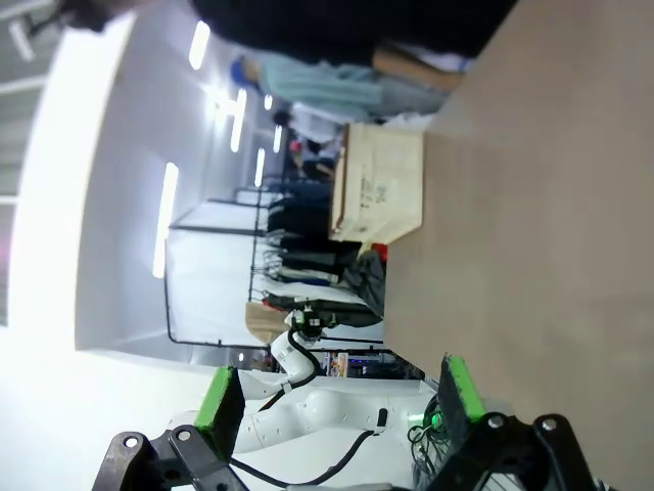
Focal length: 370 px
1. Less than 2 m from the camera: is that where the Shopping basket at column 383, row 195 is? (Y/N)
Y
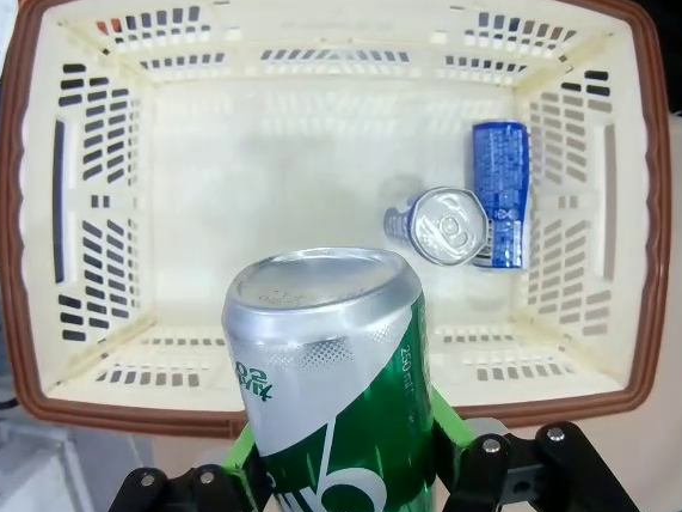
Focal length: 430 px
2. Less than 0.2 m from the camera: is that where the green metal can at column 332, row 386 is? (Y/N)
Y
